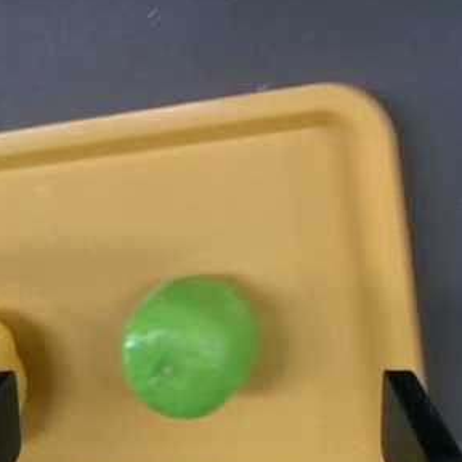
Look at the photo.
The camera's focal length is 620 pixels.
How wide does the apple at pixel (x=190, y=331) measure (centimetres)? 8.1 cm
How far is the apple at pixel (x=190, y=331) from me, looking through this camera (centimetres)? 32.8 cm
